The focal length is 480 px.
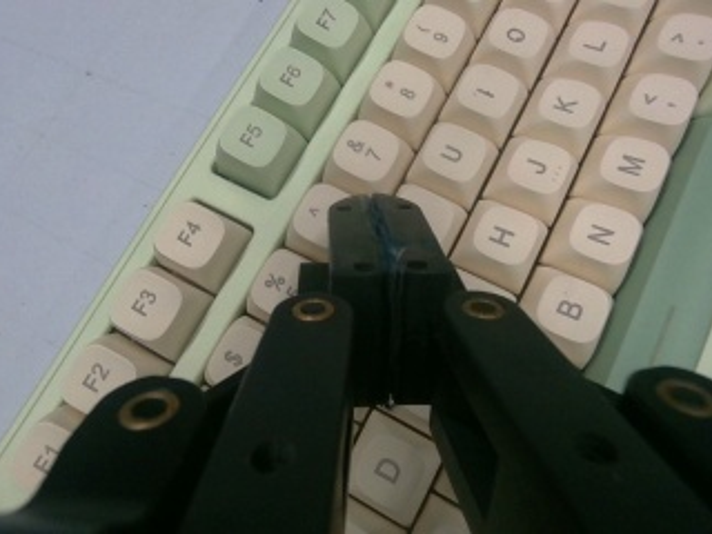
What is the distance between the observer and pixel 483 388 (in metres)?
0.07

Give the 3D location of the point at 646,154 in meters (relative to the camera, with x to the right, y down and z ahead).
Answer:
(0.066, -0.026, 0.111)

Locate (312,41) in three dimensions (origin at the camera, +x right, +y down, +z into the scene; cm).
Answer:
(-1.1, -5.8, 12.4)

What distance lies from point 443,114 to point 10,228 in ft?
0.51

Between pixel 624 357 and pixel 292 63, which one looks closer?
pixel 624 357

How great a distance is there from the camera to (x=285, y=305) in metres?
0.08

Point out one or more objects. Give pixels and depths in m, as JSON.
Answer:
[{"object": "cream keys", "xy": [497, 236], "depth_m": 0.110}]

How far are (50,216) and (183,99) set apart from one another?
0.06 m

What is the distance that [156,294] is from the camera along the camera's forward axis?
0.11 metres

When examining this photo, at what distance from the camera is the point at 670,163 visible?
0.382 ft

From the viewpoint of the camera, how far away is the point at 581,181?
11.5 centimetres

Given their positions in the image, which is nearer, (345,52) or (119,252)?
(345,52)

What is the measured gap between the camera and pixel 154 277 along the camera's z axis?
0.11 meters

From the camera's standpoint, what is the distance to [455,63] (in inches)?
4.86

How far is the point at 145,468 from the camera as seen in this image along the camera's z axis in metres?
0.05

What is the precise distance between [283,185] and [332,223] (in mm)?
34

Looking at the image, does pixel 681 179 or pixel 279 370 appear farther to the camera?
pixel 681 179

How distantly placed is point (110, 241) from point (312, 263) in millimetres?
94
